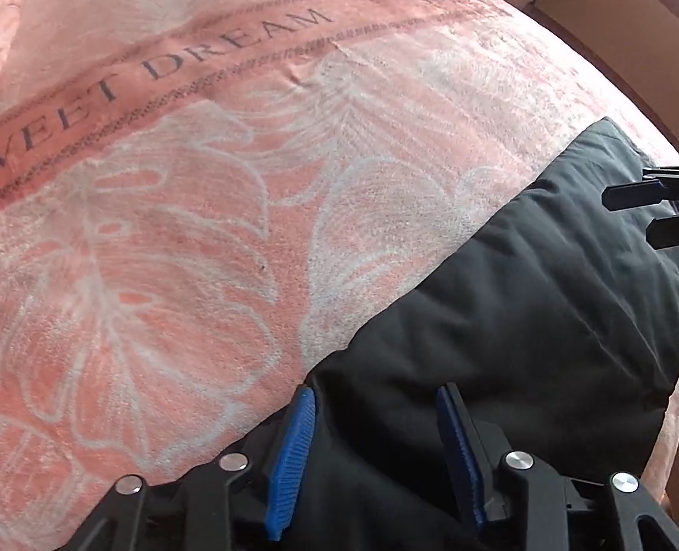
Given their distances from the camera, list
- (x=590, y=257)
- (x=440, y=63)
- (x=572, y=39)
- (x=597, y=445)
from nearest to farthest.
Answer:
1. (x=597, y=445)
2. (x=590, y=257)
3. (x=440, y=63)
4. (x=572, y=39)

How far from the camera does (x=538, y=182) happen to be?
0.804ft

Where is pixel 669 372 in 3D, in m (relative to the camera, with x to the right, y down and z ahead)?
(0.249, 0.071, 0.185)

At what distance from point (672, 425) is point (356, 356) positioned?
28.4cm

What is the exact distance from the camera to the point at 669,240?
0.140m

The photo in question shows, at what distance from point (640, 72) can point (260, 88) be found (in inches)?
97.19

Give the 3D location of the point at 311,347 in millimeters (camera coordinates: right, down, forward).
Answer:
(-15, 37, 185)

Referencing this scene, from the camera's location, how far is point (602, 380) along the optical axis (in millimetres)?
171

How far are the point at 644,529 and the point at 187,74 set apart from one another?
359 millimetres

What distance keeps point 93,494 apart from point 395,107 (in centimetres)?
33.2

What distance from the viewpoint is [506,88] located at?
0.335 meters

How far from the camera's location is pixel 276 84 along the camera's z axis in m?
0.260

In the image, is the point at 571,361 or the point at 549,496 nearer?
the point at 549,496

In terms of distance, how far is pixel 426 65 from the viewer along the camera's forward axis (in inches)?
12.36

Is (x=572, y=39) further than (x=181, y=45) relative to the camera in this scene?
Yes

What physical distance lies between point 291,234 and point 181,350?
0.292ft

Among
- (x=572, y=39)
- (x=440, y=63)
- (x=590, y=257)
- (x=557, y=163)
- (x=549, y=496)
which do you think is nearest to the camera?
(x=549, y=496)

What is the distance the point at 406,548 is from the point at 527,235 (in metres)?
0.189

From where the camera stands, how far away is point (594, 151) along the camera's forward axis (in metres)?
0.280

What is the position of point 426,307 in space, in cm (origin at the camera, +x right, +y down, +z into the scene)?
(4.4, 1.6, 18.0)

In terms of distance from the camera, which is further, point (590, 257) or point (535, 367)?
point (590, 257)

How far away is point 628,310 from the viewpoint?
200 millimetres

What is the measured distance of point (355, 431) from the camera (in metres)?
0.147
